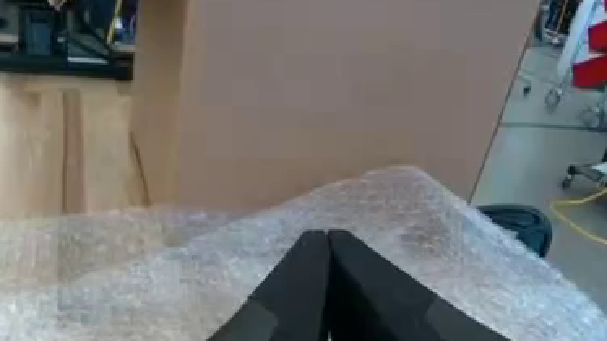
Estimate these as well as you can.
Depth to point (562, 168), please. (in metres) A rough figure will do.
2.79 metres
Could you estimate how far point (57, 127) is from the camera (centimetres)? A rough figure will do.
48 centimetres
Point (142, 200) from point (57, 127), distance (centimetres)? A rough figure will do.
15 centimetres
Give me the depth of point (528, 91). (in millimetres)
4071 millimetres
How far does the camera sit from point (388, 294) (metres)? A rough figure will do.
0.08 metres
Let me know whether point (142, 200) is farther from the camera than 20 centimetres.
yes
